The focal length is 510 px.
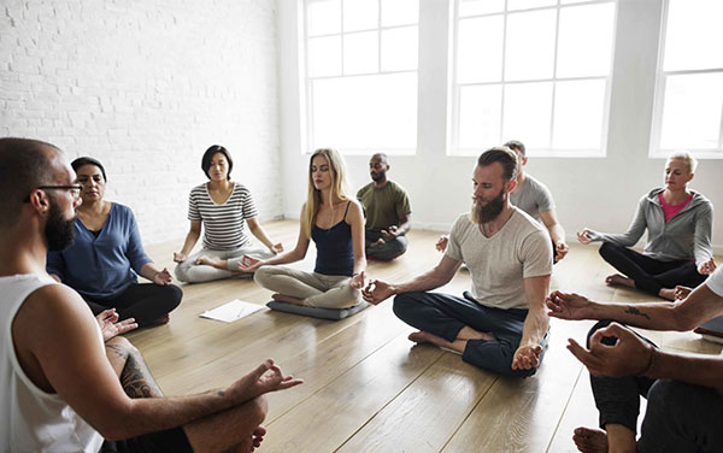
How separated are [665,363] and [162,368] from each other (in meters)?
2.22

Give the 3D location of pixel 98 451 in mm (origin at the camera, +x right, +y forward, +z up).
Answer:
(-682, 1312, -583)

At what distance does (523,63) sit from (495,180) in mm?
4228

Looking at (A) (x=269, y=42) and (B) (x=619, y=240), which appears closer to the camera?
(B) (x=619, y=240)

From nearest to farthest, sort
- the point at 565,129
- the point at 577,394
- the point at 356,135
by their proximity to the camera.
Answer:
the point at 577,394 → the point at 565,129 → the point at 356,135

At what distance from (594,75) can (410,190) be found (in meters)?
2.58

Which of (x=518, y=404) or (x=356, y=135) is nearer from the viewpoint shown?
(x=518, y=404)

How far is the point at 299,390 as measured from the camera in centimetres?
231

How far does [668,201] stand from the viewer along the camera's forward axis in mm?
3836

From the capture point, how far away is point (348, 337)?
2949 mm

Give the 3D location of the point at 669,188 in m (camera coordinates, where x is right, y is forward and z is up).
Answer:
(2.29, 3.77, 0.28)

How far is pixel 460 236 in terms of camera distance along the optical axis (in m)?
2.65

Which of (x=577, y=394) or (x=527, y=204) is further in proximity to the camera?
(x=527, y=204)

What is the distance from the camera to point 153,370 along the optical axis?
2.54 metres

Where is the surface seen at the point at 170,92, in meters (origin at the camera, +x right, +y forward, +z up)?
(-2.25, 5.96, 1.58)

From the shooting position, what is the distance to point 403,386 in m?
2.35

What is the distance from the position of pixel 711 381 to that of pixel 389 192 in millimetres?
3929

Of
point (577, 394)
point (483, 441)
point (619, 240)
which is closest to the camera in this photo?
point (483, 441)

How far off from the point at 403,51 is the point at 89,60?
3761mm

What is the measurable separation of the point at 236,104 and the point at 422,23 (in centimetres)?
269

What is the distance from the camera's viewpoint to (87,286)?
292 centimetres

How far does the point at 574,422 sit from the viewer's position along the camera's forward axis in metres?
2.03

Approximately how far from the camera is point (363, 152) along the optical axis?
24.0 feet
